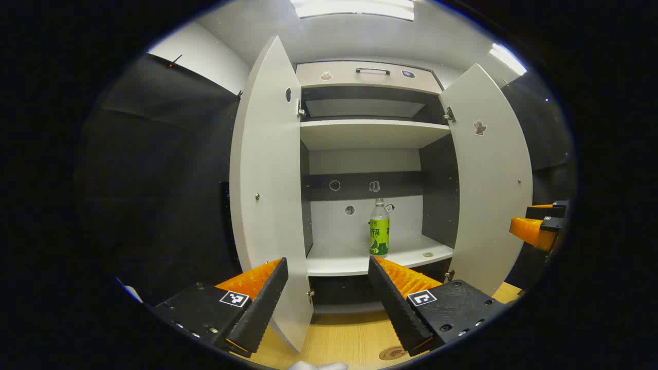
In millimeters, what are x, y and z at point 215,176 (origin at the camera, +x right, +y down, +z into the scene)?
(-632, -72, 738)

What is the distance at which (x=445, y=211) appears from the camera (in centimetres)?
48.3

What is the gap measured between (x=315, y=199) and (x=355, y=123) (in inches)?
14.87

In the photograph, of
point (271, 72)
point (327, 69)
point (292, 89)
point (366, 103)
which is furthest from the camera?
point (366, 103)

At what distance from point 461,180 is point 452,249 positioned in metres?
0.268

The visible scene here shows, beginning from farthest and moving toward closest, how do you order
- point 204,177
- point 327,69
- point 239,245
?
point 204,177 > point 327,69 > point 239,245

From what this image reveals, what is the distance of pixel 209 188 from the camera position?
0.697 m

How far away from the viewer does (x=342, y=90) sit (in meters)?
0.413

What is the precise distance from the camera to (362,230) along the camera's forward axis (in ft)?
2.183

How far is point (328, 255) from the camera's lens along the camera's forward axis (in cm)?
53.2

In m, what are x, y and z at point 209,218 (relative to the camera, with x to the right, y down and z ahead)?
(-0.640, 0.180, 0.679)

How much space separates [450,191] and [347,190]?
392mm

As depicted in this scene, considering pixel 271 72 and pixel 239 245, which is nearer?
pixel 239 245

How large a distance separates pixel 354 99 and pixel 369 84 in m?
0.100

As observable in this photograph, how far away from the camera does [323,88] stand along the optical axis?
0.400 meters

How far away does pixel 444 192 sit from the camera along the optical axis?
488mm

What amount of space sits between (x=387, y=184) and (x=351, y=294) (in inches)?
20.87

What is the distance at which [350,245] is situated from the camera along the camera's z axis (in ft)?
2.043

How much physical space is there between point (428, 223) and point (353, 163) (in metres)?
0.435

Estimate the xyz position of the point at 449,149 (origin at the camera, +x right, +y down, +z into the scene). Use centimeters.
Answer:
(38.0, -14.2, 43.2)

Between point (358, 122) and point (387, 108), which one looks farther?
point (387, 108)

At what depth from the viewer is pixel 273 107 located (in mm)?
211

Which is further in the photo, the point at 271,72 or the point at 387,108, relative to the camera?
the point at 387,108
